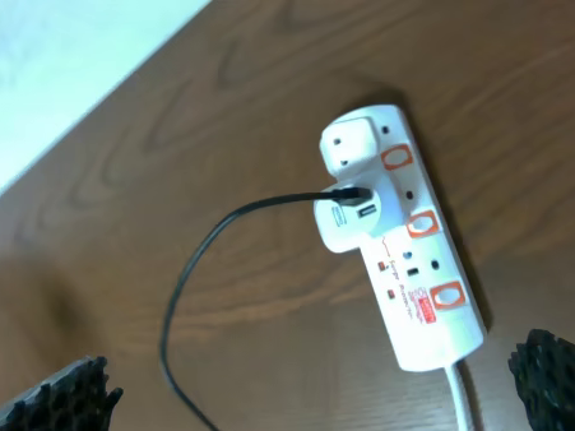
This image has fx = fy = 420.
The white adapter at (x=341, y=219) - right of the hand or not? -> yes
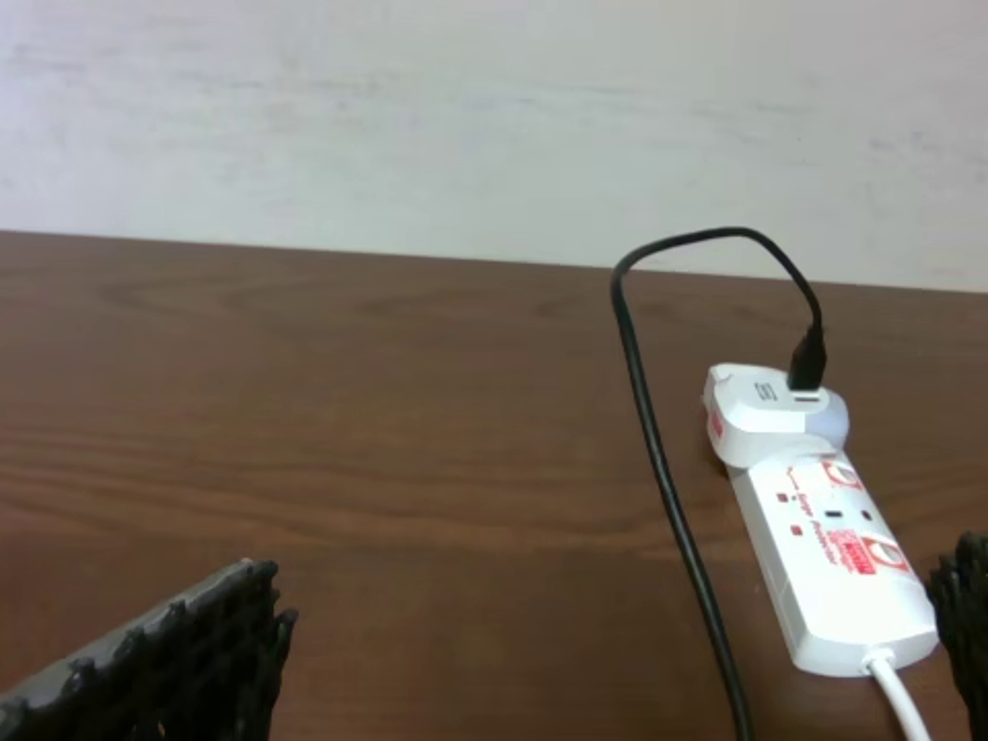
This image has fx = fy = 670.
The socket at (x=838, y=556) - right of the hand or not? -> yes
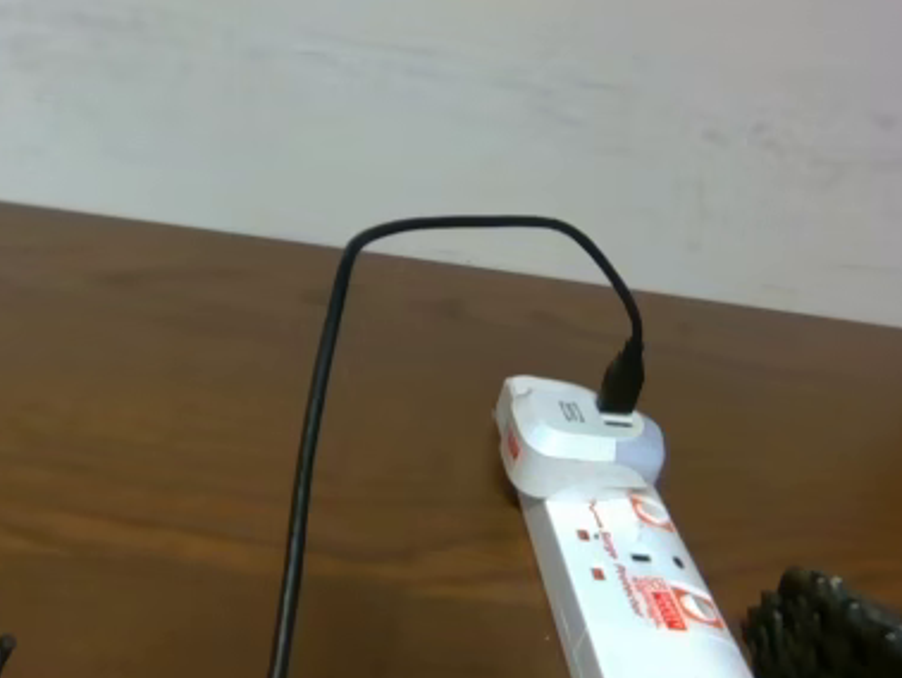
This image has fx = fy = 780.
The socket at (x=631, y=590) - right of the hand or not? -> yes
